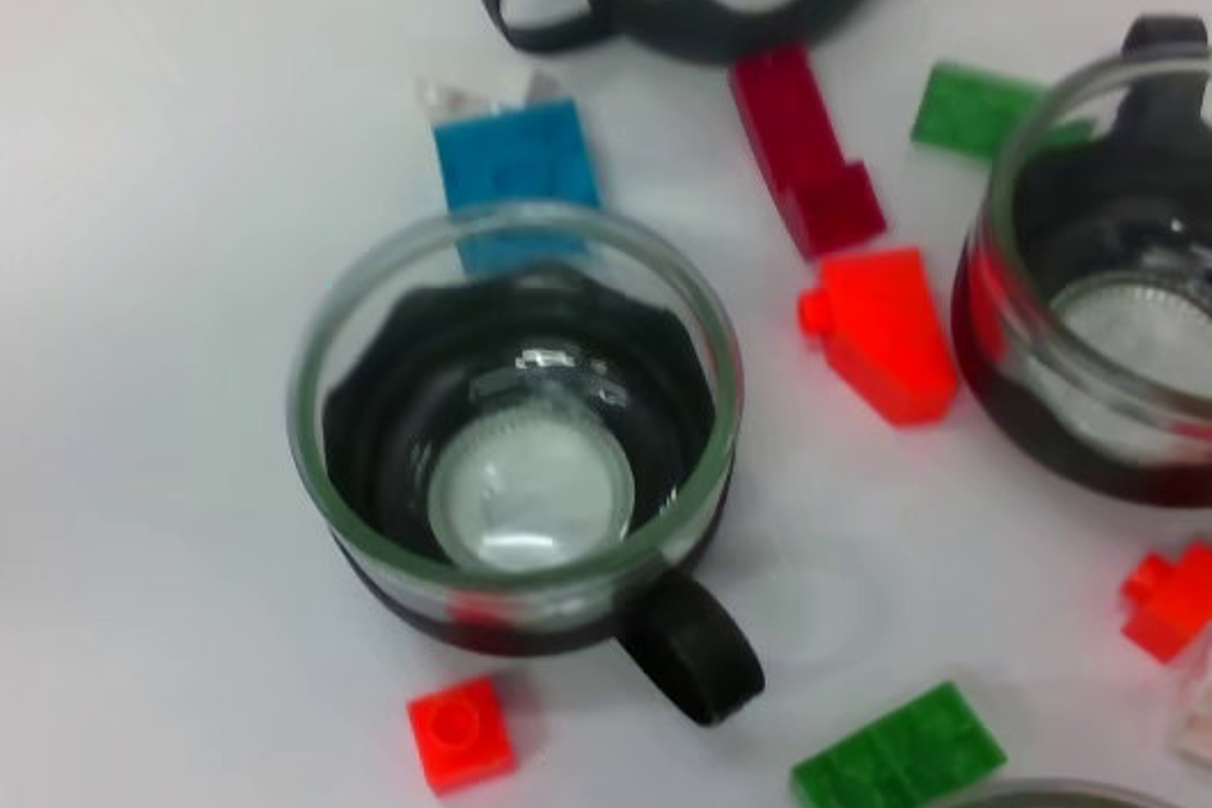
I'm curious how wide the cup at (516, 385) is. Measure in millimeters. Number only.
73
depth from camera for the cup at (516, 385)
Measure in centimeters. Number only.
28
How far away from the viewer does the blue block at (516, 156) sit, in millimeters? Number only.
307
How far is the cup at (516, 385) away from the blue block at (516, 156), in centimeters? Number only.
6
